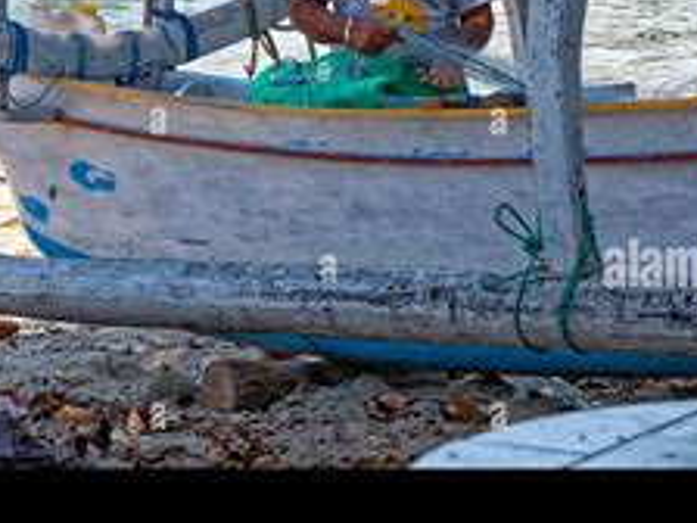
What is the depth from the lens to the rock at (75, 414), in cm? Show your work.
Edges: (55, 412), (97, 419)
Physical span parallel to the image plane ≈ 12.8 cm
Apparent span = √((97 - 55)² + (419 - 412)²) = 43 px
Focal length ≈ 2680 px
Distance from the camera = focal length · physical span / apparent span = 2680 · 12.8 / 43 = 797.8 cm
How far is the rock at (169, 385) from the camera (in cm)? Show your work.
Edges: (149, 383), (196, 391)
Physical span parallel to the image plane ≈ 14.8 cm
Apparent span = √((196 - 149)² + (391 - 383)²) = 48 px
Distance from the camera = focal length · physical span / apparent span = 2680 · 14.8 / 48 = 826.3 cm
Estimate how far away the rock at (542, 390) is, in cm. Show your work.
Edges: (500, 377), (583, 402)
Physical span parallel to the image plane ≈ 27.1 cm
Apparent span = √((583 - 500)² + (402 - 377)²) = 87 px
Distance from the camera = focal length · physical span / apparent span = 2680 · 27.1 / 87 = 834.8 cm
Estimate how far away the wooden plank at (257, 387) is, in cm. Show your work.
Edges: (200, 381), (304, 381)
Physical span parallel to the image plane ≈ 32.0 cm
Apparent span = 304 - 200 = 104 px
Distance from the camera = focal length · physical span / apparent span = 2680 · 32.0 / 104 = 824.6 cm
